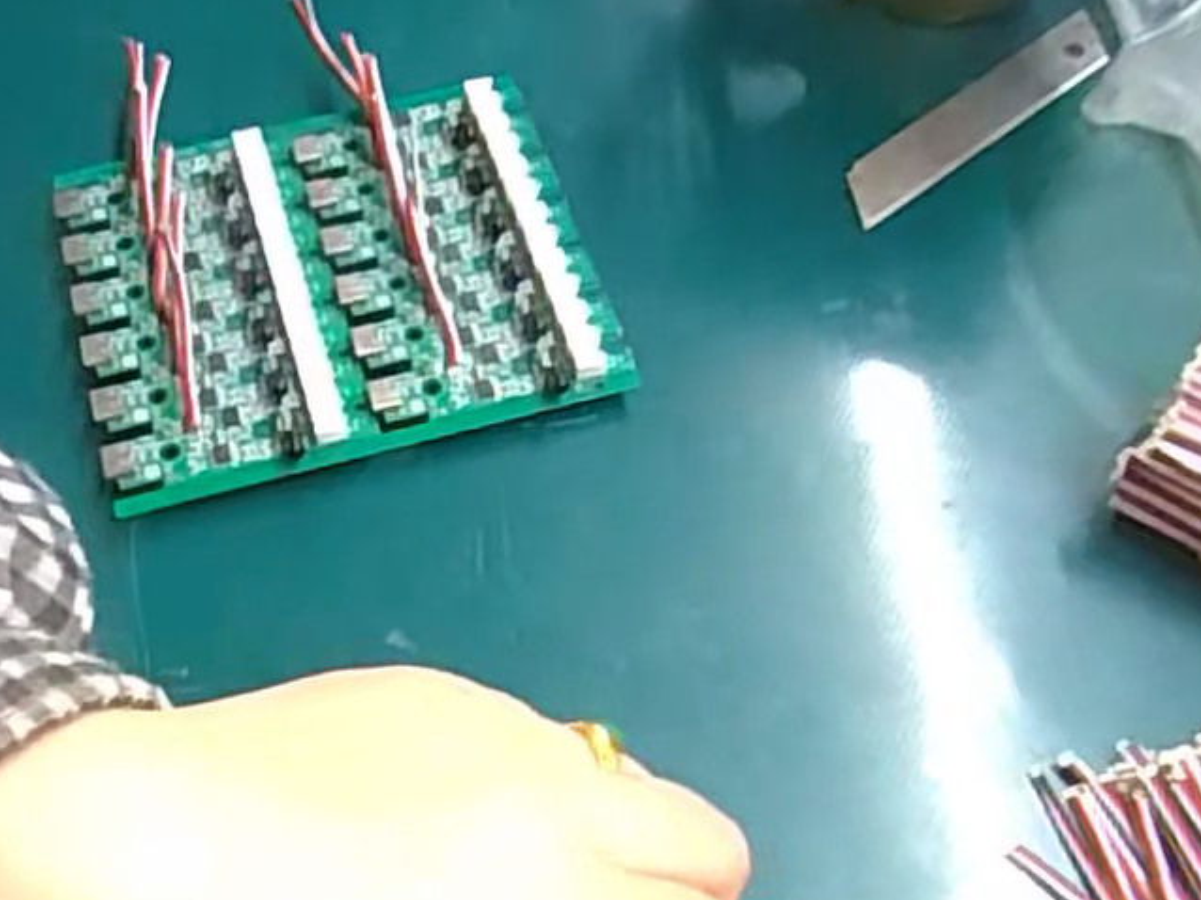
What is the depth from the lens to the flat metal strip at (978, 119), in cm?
35.2
